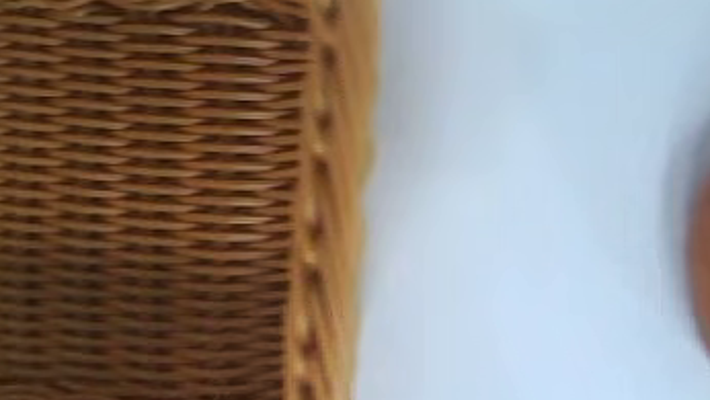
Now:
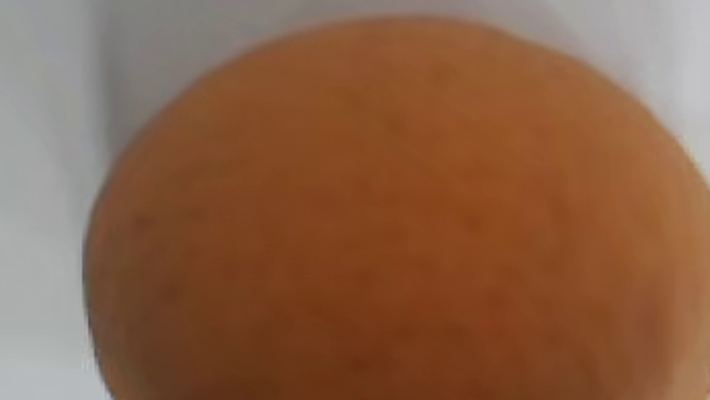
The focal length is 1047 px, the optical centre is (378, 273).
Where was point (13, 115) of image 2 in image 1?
[661, 144]
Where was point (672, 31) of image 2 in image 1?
out of view
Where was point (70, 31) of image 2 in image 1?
[709, 108]
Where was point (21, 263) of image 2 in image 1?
[630, 222]
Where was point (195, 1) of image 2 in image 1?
out of view
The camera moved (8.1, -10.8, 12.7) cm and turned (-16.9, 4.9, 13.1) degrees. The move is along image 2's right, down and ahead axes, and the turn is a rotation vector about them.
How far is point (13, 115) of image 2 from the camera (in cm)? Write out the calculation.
Match in image 1: (661, 144)
Lens distortion: small
Without the rotation = (661, 144) rotated by (16.9, -4.9, -13.1) degrees = (513, -241)
Disparity in x = 513 − 13 = 500 px
Pixels from centre = 513 − 378 = 135 px
Depth = (focal length × move right − pixels from centre × move ahead) ÷ disparity = (1047 × 8.1 − 135 × 12.7) ÷ 500 = (8480.7 − 1714.5) ÷ 500 = 6766.2 ÷ 500 = 13.5 cm
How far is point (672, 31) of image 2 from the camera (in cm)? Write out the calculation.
Match in image 1: out of view, so can't triangulate
Depth by eye ≈ 11.9 cm
